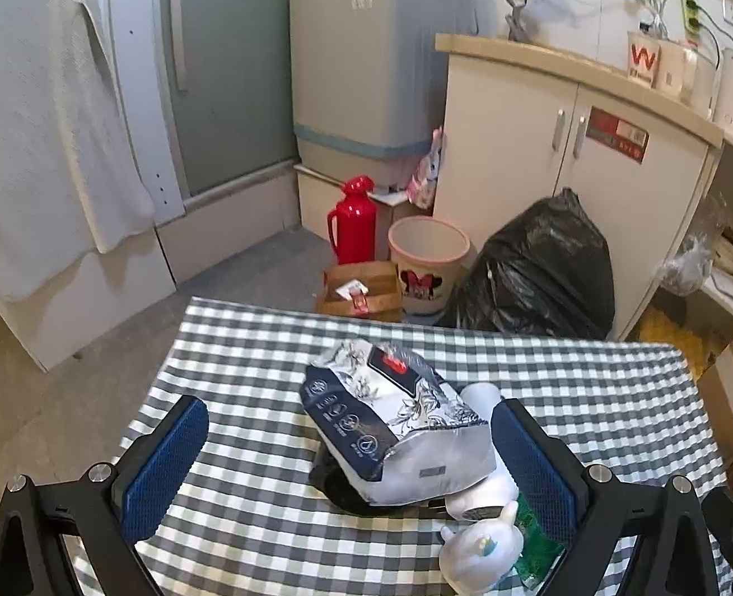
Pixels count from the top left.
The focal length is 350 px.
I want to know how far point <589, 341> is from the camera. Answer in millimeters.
About 313 mm from the camera.
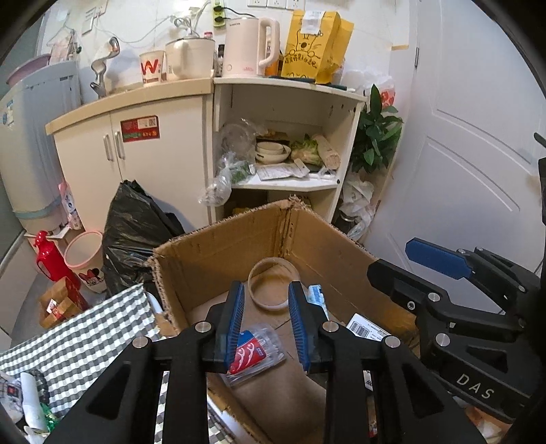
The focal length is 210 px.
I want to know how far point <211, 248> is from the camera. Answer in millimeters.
About 272 mm from the camera.
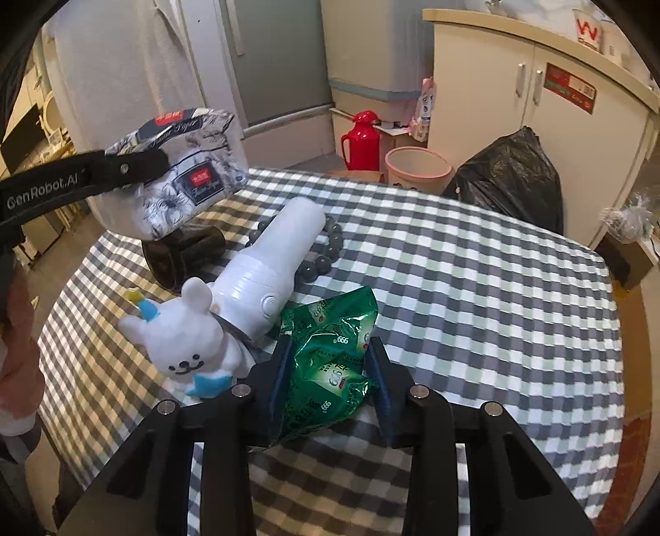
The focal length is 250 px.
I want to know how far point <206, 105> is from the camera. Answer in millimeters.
About 820 mm from the camera.
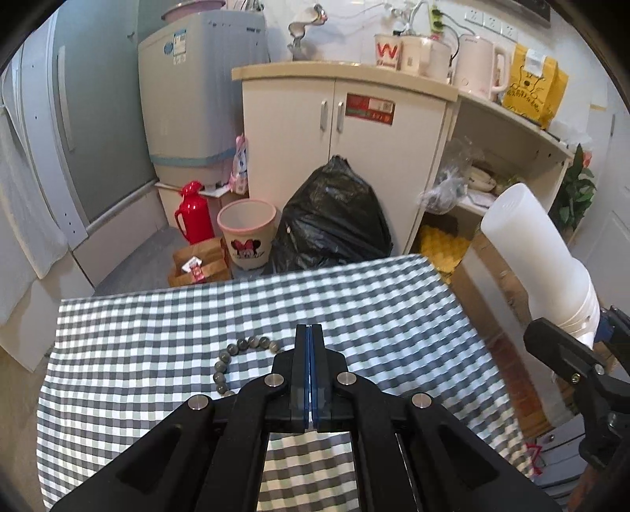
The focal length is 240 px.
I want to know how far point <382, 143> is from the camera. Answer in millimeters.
About 642 mm from the camera.
